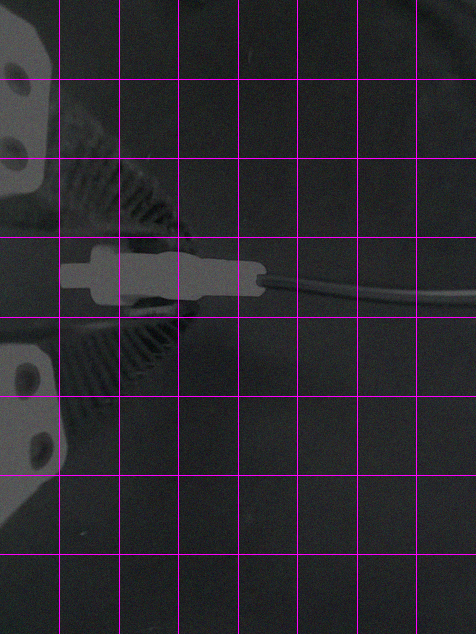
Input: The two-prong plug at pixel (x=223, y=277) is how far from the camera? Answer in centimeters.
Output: roughly 11.4 centimetres
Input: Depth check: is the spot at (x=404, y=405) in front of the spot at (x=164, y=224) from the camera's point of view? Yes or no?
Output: no
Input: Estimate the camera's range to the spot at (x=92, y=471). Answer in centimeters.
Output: roughly 16.4 centimetres
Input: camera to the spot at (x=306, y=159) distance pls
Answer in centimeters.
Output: roughly 15.3 centimetres
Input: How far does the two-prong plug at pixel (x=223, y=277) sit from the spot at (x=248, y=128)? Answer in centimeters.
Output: roughly 6.9 centimetres
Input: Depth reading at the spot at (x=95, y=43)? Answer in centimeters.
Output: roughly 16.1 centimetres
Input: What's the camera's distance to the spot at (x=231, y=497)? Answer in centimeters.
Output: roughly 15.7 centimetres
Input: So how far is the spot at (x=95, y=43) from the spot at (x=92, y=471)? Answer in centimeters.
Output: roughly 15.4 centimetres
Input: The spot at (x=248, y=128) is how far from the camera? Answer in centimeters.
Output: roughly 15.5 centimetres
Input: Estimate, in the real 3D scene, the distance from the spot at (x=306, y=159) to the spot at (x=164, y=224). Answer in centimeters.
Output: roughly 6.6 centimetres
